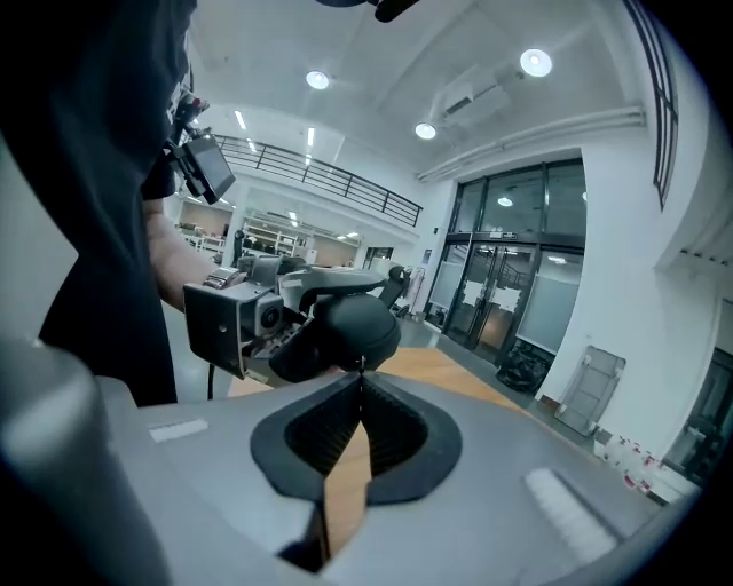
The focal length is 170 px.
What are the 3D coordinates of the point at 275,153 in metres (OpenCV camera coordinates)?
(-2.214, -3.337, 3.459)

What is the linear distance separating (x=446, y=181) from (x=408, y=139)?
162.2 centimetres

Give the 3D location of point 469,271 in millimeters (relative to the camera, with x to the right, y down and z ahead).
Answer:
(2507, -348, 3755)

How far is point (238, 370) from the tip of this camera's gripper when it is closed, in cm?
10.4

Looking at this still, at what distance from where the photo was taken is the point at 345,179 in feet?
13.81

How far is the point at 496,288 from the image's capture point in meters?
3.02

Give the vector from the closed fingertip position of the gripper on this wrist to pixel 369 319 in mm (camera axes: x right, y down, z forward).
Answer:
(12, -24, 44)

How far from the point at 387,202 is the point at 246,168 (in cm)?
380.1

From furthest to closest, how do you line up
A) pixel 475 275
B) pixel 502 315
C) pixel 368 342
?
1. pixel 475 275
2. pixel 502 315
3. pixel 368 342

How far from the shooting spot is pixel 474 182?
381.8cm

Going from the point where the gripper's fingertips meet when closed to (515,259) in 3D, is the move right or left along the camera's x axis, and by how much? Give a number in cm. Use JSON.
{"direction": "right", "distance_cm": 297.7}

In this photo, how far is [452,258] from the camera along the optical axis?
4314mm

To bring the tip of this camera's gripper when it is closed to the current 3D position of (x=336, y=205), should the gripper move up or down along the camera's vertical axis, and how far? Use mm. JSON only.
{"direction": "up", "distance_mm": 2156}

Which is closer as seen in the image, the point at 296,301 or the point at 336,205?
the point at 296,301

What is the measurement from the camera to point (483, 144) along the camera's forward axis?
9.184ft

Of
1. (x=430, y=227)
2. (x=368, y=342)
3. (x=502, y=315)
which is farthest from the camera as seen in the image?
(x=430, y=227)

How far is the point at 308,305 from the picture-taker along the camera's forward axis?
0.16 m

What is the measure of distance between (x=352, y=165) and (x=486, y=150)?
3461 millimetres

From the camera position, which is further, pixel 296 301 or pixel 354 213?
pixel 354 213

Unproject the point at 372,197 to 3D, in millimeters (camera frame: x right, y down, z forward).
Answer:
(262, -2530, 4611)

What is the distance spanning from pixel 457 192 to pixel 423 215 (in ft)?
4.05

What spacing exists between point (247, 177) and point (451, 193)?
5342 mm

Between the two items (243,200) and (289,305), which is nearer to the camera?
(289,305)

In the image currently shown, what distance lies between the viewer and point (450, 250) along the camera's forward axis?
175.35 inches

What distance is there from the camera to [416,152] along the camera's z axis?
4254 mm

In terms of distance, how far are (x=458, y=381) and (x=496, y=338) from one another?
307.0 cm

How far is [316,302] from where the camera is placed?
16.2 cm
